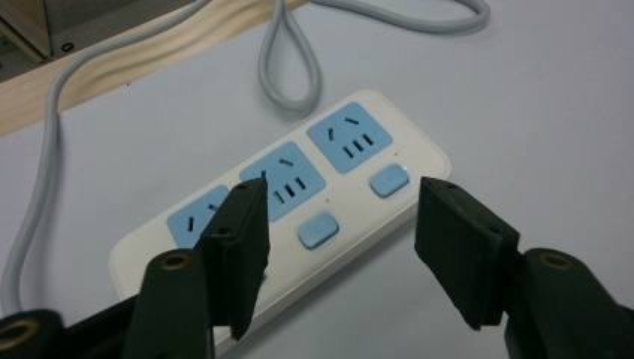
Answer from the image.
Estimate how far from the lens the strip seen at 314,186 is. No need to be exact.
around 160 mm

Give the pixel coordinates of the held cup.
held cup not visible

